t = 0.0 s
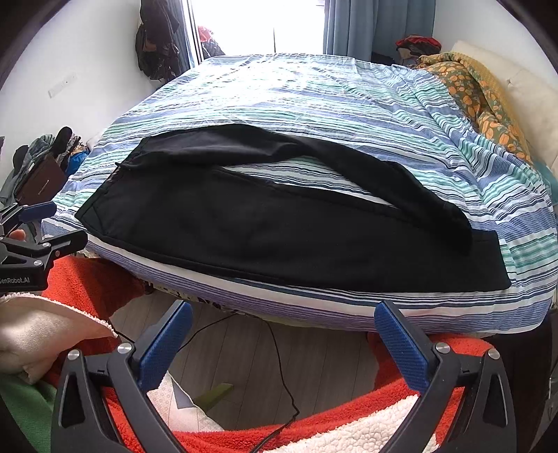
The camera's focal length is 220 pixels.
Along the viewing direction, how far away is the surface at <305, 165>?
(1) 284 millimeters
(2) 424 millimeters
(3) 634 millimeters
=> 2
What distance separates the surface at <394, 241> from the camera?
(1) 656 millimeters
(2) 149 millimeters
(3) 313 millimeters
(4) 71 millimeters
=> 3
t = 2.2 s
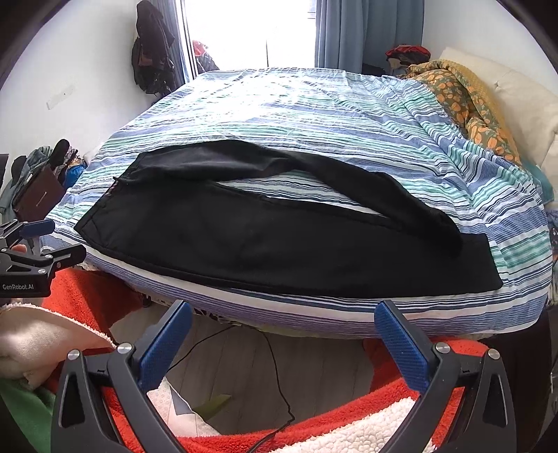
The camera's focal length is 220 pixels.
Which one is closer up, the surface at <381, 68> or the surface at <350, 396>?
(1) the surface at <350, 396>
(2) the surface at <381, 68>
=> 1
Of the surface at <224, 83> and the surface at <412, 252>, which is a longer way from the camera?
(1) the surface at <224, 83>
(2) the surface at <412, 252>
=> 1
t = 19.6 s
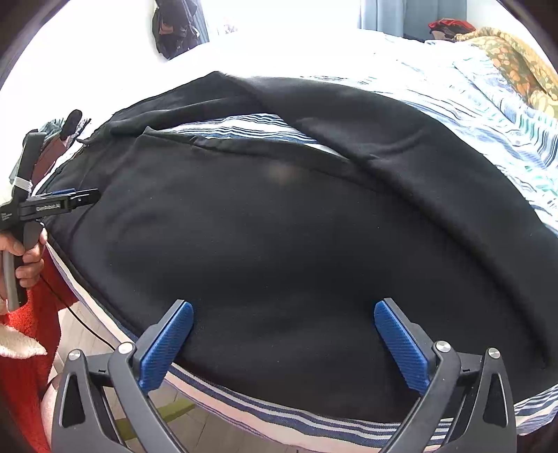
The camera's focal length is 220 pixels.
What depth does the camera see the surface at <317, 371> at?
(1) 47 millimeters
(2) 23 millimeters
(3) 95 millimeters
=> 3
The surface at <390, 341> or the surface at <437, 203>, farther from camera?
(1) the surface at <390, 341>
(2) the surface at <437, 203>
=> 2
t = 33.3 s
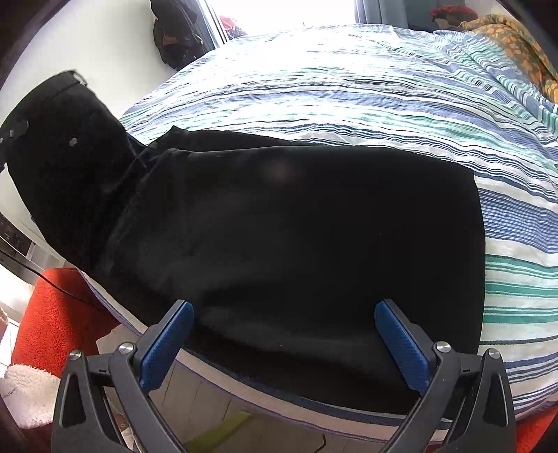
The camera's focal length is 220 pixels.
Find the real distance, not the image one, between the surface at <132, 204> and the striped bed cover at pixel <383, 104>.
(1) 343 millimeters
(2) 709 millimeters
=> 1
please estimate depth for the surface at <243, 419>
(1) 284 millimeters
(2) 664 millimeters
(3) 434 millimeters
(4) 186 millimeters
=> 3
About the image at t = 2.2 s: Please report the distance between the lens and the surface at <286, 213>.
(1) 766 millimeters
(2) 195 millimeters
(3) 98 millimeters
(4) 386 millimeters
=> 4
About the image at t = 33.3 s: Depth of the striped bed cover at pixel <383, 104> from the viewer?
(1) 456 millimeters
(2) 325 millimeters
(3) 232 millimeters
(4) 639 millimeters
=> 3
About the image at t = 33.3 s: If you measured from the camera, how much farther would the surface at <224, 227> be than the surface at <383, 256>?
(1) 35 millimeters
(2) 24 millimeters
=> 1
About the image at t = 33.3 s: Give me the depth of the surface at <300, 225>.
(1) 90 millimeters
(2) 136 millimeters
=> 2
